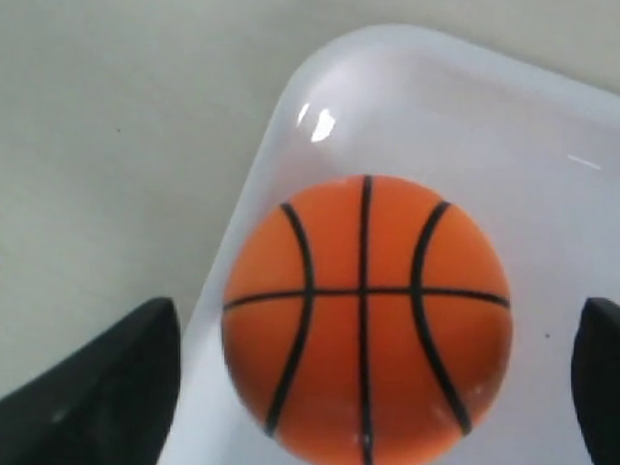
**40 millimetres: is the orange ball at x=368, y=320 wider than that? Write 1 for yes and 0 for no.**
1

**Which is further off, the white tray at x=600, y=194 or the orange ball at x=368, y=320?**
The white tray.

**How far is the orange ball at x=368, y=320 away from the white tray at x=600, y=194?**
Around 72 millimetres.

